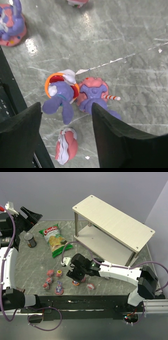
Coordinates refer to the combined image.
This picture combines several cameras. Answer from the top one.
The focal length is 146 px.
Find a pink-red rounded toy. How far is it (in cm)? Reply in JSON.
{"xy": [66, 146], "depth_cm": 22.9}
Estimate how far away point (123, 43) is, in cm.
24.5
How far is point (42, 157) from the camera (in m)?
0.303
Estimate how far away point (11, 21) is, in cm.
18.7
